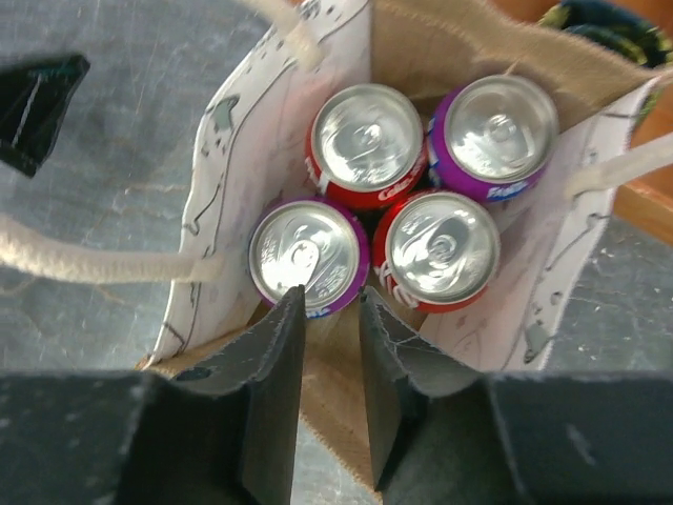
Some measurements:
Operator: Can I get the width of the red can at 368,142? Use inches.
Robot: 2.3
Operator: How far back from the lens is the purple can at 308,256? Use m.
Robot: 0.200
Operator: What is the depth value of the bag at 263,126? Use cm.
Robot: 19.2
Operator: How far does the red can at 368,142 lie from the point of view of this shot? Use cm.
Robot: 20.2
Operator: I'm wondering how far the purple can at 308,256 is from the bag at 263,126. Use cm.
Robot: 6.5
